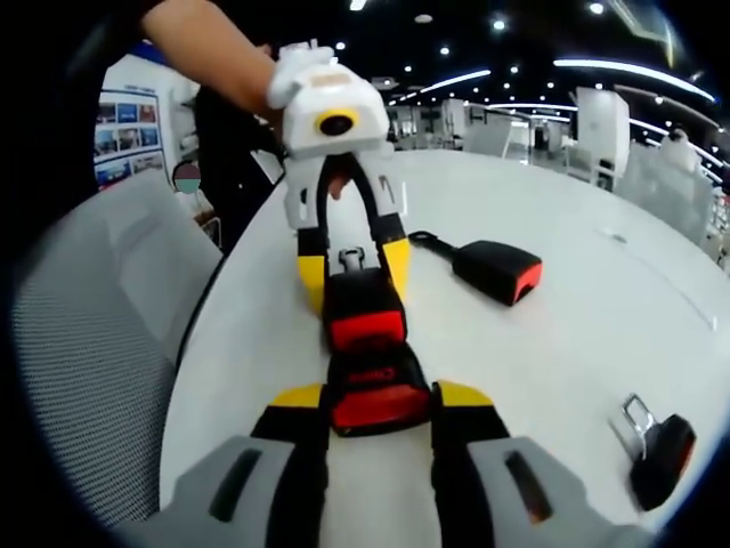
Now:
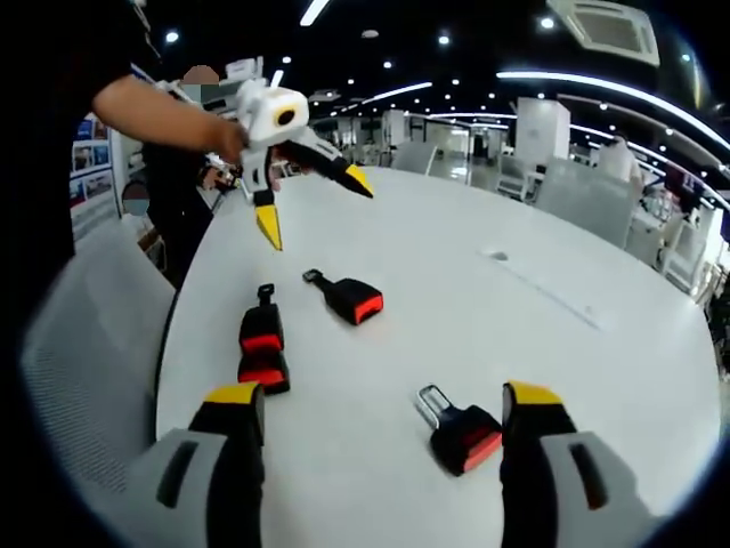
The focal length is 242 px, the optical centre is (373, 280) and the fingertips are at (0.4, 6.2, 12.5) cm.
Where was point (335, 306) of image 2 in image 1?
[470, 277]
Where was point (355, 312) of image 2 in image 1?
[516, 285]
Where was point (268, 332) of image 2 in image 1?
[386, 310]
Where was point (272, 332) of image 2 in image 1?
[391, 310]
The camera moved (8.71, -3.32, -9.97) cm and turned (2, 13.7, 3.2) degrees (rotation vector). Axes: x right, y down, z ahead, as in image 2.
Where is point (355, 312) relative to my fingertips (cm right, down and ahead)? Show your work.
Same point in image 1: (516, 285)
Lens distortion: too large to triangulate
Estimated depth ≈ 27.8 cm
Right of the camera = (x − centre x) × depth ÷ focal length = (355 − 373) × 27.8 ÷ 242 = -2.1 cm
Down from the camera = (y − centre y) × depth ÷ focal length = (312 − 280) × 27.8 ÷ 242 = 3.7 cm
Offset = (right, down, depth) − fingertips = (-2.1, 3.7, 27.8) − (0.4, 6.2, 12.5) = (-2.5, -2.5, 15.3) cm
Is that point where the fingertips would close? no
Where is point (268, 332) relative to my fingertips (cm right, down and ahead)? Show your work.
Same point in image 1: (386, 310)
Lens distortion: too large to triangulate
Estimated depth ≈ 23.8 cm
Right of the camera ≈ -11.2 cm
Down from the camera ≈ 5.6 cm
Offset = (right, down, depth) − fingertips = (-11.2, 5.6, 23.8) − (0.4, 6.2, 12.5) = (-11.6, -0.6, 11.3) cm
Is that point where the fingertips would close? no
